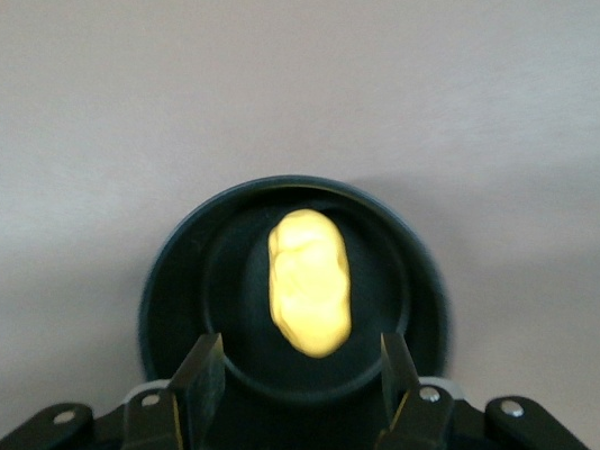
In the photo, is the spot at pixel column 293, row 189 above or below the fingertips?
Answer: The spot at pixel column 293, row 189 appears above the fingertips in the photo.
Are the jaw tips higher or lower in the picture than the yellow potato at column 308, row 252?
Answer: In the picture, the jaw tips appear lower than the yellow potato at column 308, row 252.
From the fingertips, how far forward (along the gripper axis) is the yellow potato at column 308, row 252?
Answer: Still 106 mm.
